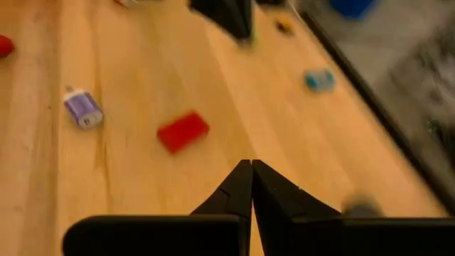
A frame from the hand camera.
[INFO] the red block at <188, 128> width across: 36 millimeters
